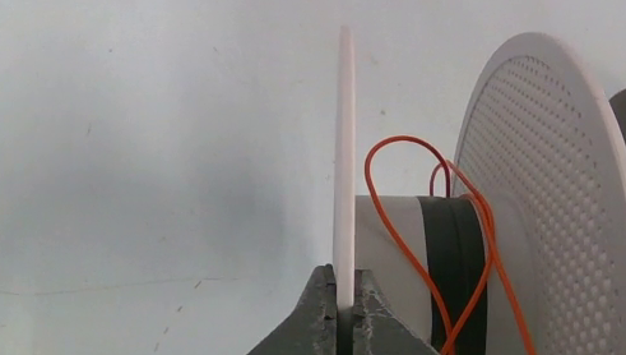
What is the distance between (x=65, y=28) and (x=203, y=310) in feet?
0.731

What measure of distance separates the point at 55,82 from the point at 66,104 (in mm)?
18

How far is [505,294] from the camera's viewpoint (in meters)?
0.167

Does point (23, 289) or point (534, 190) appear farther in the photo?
point (23, 289)

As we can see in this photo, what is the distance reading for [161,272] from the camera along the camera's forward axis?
1.163 ft

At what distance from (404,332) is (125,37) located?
38.0 cm

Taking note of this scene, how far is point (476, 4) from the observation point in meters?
0.573

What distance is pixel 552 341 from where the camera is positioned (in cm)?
14.5

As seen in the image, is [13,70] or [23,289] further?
[13,70]

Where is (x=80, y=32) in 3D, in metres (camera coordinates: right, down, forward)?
(-0.164, -0.102, 0.409)

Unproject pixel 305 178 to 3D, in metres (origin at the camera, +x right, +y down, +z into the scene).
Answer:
(-0.005, 0.001, 0.418)

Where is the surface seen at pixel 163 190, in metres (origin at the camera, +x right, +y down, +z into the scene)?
(-0.100, 0.010, 0.378)

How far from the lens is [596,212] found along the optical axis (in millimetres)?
130

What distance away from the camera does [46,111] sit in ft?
1.234

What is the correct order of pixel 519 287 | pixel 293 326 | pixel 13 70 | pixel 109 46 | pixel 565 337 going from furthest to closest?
pixel 109 46 > pixel 13 70 > pixel 519 287 > pixel 565 337 > pixel 293 326

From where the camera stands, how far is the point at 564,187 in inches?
5.78

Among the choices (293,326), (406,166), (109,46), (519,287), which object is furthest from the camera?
(406,166)

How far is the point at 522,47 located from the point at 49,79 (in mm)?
321

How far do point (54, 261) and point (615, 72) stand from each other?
0.595 m

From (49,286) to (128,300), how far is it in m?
0.045

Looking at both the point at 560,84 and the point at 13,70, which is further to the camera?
the point at 13,70

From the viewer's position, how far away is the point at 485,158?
0.205m

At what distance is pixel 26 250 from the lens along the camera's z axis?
1.100 ft
